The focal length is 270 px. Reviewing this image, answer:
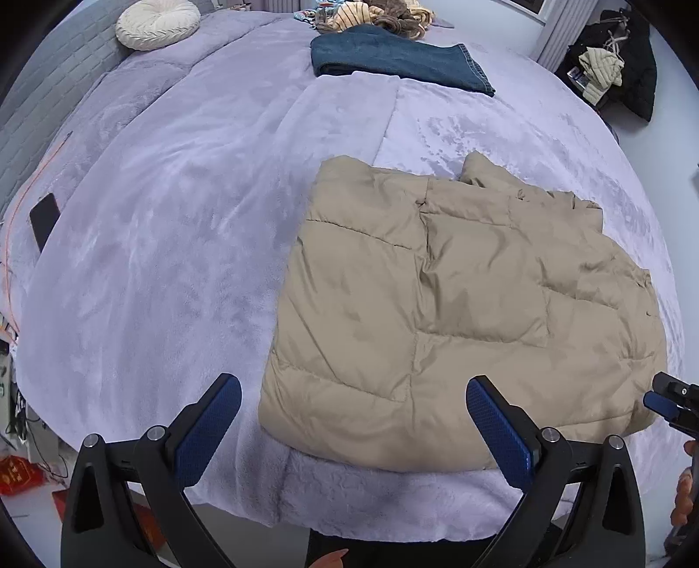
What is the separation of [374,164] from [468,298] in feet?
0.77

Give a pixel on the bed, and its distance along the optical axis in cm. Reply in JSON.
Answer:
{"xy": [152, 261], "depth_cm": 24.0}

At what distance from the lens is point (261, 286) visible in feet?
0.84

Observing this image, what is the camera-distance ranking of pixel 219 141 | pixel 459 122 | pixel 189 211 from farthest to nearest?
pixel 459 122, pixel 219 141, pixel 189 211

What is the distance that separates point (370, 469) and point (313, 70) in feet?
2.20

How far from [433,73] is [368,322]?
2.028 ft

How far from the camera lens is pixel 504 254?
20.3 cm

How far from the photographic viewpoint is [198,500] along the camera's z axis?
172mm

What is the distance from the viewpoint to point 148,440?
5.5 centimetres

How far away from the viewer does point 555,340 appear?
18.2 centimetres

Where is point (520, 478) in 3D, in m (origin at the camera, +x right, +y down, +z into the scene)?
(0.050, 0.053, 0.054)

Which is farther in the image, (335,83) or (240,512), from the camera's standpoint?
(335,83)

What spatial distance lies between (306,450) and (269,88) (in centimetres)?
55.1

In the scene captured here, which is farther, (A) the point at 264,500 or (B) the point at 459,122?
(B) the point at 459,122

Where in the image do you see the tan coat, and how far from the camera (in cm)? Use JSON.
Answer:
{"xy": [459, 315], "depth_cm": 19.6}

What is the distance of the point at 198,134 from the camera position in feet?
1.05

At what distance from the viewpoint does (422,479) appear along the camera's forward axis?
0.636 feet

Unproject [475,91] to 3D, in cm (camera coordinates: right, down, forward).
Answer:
(30.1, -50.1, 45.8)

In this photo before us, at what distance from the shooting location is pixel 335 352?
18.8 cm
